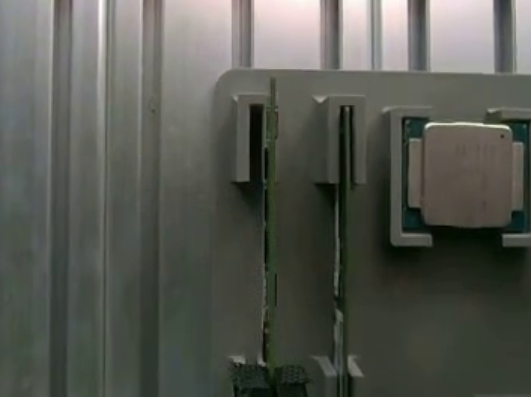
Give your best guess for how wide the square silver processor chip seen at (468, 157) is. Approx. 0.039m
The square silver processor chip seen at (468, 157) is how far from the camera? Approx. 0.244m
